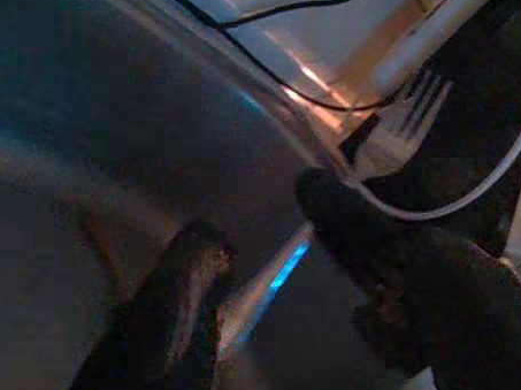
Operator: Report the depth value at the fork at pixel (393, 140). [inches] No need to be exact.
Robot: 20
